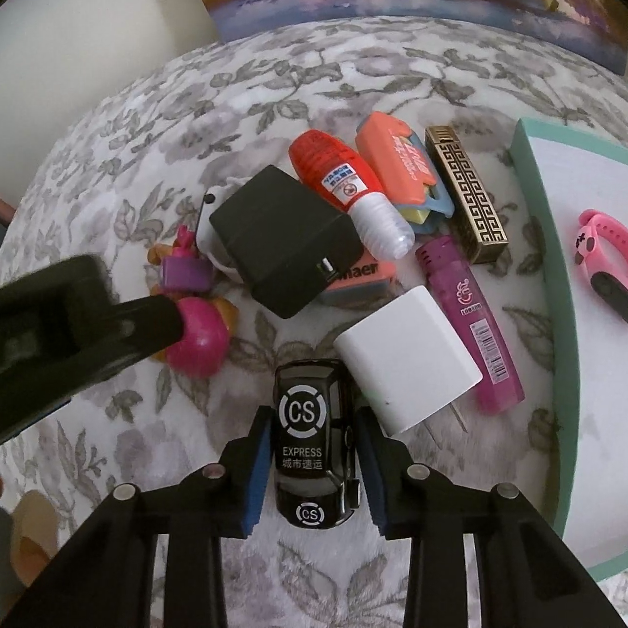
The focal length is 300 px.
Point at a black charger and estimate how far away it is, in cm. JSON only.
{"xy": [288, 244], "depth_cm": 9.7}
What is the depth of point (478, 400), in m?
0.114
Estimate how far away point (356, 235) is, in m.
0.106
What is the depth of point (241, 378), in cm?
14.4
